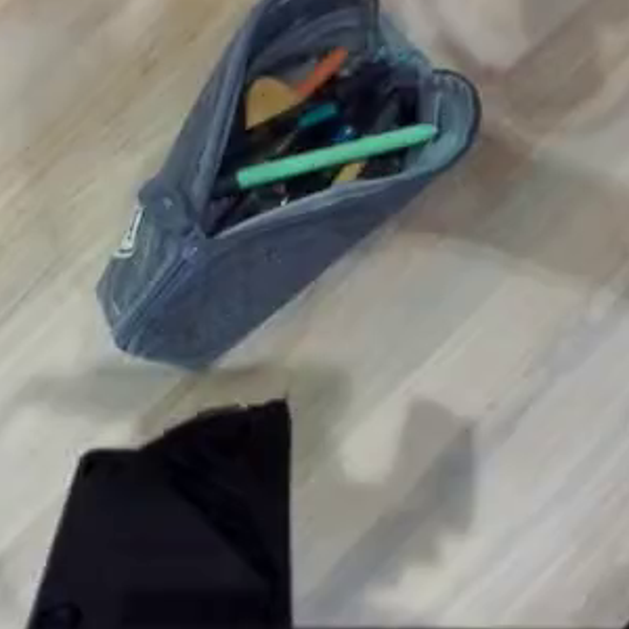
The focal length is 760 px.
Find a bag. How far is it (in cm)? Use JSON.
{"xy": [193, 286], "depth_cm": 36.3}
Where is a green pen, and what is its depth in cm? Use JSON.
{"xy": [407, 137], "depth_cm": 40.9}
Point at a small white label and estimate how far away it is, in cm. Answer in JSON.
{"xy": [122, 252], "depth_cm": 39.6}
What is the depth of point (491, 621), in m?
0.444
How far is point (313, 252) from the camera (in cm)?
40.2
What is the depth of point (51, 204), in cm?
43.6
